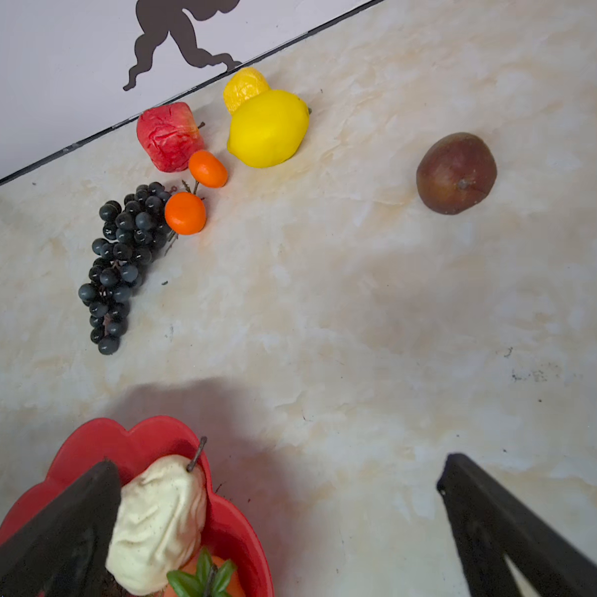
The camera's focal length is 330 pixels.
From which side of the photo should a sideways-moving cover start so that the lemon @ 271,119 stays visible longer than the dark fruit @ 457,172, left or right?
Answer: Right
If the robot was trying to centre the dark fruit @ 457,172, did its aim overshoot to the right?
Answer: No
